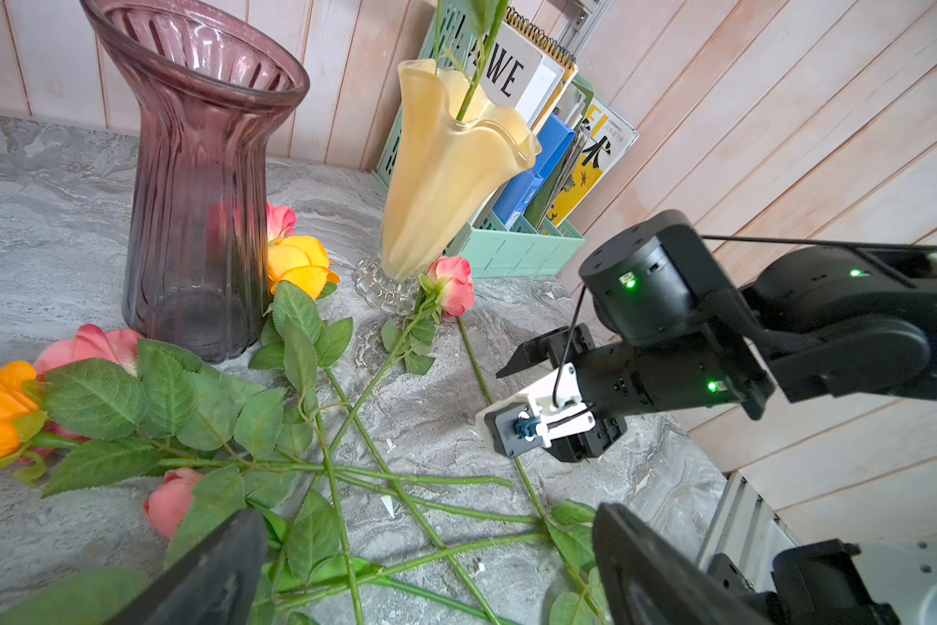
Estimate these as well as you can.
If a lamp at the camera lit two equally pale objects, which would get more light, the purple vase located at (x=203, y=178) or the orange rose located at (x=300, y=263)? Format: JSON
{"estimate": "the purple vase"}
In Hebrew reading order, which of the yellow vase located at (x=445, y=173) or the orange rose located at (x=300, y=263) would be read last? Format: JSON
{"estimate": "the orange rose"}
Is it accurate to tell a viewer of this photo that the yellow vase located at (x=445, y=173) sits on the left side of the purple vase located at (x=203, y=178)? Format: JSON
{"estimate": "no"}
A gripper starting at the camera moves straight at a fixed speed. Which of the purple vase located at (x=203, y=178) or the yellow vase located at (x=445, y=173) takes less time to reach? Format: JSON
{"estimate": "the purple vase"}
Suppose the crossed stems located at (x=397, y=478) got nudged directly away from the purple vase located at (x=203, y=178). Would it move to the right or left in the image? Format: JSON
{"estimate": "right"}
